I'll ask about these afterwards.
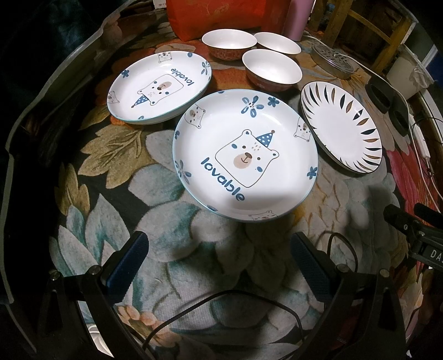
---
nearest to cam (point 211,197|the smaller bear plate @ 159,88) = Point 211,197
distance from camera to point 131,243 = 8.5 cm
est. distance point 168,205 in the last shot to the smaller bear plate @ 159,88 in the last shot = 20.6 cm
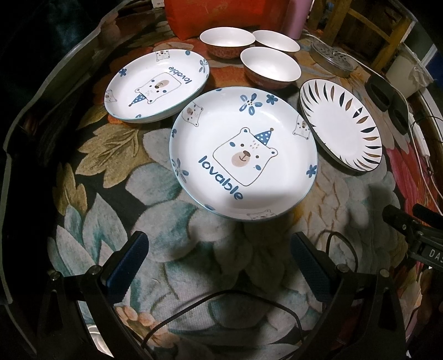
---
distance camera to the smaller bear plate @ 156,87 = 24.9 cm
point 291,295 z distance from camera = 17.6 cm
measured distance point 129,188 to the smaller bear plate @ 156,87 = 18.1 cm
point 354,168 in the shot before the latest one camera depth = 21.2 cm
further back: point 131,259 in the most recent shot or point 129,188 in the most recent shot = Point 129,188 in the most recent shot
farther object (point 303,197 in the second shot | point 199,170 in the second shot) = Point 199,170 in the second shot
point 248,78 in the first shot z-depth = 27.7 cm
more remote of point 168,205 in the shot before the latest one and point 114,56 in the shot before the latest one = Point 114,56 in the shot before the latest one
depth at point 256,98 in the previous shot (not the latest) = 22.5 cm
